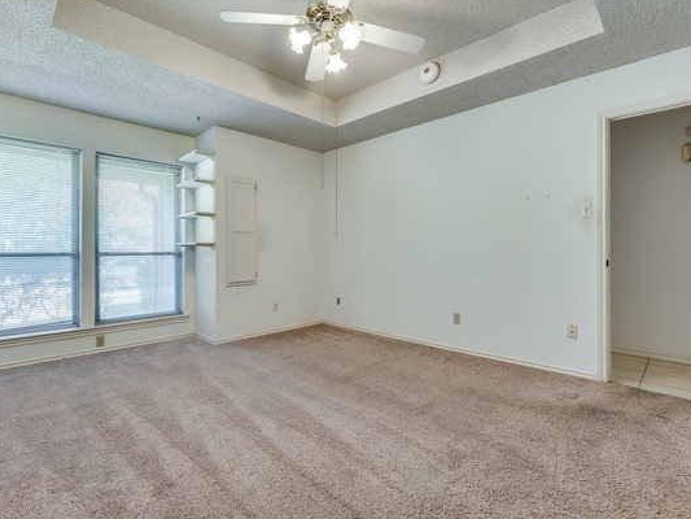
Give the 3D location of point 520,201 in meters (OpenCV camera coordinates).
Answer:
(1.60, -0.53, 3.14)

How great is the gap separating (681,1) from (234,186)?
3.86 metres

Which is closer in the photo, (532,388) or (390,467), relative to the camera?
(390,467)

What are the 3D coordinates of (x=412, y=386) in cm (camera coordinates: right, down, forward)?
(52, 98, 267)

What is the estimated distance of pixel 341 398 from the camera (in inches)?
95.6

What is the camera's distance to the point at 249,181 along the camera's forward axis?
4130 mm

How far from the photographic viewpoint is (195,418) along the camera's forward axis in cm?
214

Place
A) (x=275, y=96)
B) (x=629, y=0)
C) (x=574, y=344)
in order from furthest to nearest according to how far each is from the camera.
1. (x=275, y=96)
2. (x=574, y=344)
3. (x=629, y=0)

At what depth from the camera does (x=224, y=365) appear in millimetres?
3155

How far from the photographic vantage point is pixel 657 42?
2.32m

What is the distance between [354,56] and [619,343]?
3848 millimetres

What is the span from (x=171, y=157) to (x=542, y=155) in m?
3.98

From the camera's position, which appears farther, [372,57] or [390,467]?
[372,57]

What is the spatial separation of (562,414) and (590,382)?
2.49 ft

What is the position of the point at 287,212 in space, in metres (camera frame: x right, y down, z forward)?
(-0.79, -0.64, 4.60)

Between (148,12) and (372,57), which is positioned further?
(372,57)

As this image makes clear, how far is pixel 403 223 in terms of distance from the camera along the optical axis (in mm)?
4016

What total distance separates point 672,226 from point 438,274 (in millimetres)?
2177

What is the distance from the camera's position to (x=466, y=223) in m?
3.49

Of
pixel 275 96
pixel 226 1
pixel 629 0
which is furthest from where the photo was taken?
pixel 275 96

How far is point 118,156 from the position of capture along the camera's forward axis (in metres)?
3.69

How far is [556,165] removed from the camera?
2935mm

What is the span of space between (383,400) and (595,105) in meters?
2.84
